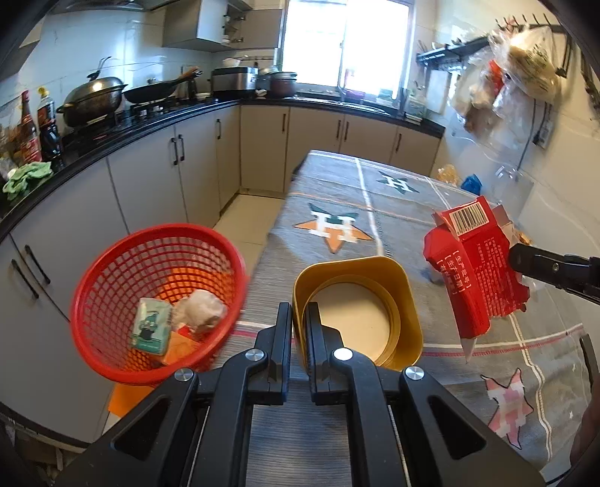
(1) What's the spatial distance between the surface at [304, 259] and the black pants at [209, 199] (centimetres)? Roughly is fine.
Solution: No black pants in view, so I can't say.
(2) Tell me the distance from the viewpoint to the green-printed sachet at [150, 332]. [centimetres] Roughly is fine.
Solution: 24 centimetres.
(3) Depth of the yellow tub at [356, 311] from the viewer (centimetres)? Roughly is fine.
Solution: 13 centimetres.
